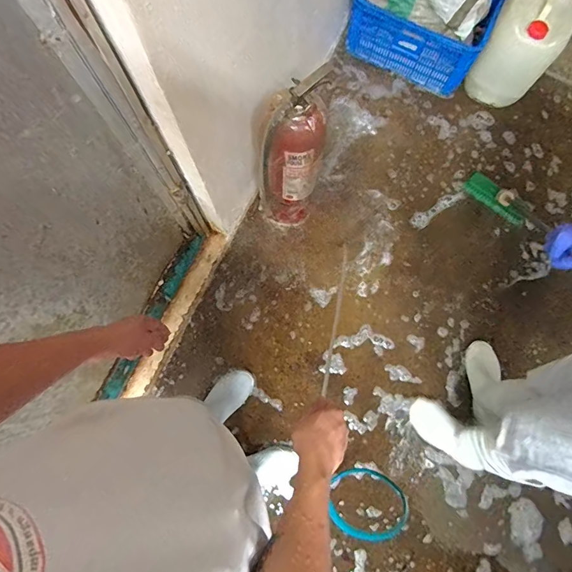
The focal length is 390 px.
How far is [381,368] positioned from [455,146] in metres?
0.971

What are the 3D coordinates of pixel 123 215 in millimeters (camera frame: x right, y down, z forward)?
(-384, -168, 944)

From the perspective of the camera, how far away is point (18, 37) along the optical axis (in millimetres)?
506

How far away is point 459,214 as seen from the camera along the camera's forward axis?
1527 millimetres

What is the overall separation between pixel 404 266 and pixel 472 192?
0.431 m

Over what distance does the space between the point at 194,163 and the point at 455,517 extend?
1.397 m

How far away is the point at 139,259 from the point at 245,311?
1.408 feet

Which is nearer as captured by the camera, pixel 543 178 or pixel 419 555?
pixel 419 555

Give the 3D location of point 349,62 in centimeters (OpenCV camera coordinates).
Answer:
(28.4, -99.2, 167.9)

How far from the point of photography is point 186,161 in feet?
3.208

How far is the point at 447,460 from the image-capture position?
4.379 feet

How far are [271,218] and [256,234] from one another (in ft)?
0.280

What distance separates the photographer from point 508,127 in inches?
63.27

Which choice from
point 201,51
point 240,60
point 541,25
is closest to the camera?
point 201,51

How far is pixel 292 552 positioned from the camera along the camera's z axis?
1.313ft

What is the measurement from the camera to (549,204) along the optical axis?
151.7cm

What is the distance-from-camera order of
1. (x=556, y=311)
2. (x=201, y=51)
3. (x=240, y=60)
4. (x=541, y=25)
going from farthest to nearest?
1. (x=556, y=311)
2. (x=541, y=25)
3. (x=240, y=60)
4. (x=201, y=51)

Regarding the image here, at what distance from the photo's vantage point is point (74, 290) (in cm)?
91.6

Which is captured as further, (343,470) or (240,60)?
(343,470)

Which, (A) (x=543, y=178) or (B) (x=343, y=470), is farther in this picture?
(A) (x=543, y=178)

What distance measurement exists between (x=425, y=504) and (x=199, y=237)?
1.200 meters

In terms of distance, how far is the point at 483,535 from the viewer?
131.5 cm

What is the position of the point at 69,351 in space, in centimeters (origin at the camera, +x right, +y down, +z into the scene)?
(-28.4, 8.5, 53.4)
